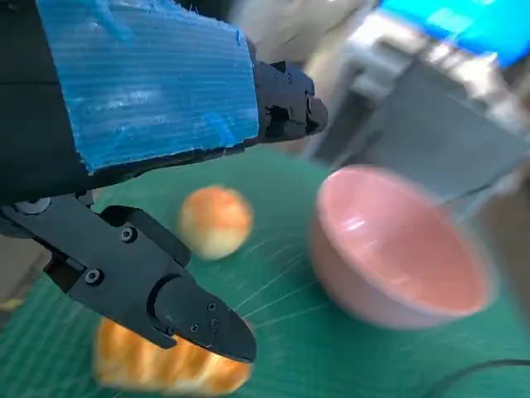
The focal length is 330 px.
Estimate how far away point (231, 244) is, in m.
0.326
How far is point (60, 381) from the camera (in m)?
0.220
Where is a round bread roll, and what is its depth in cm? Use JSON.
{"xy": [214, 223], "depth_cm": 31.3}
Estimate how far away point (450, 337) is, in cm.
37.3
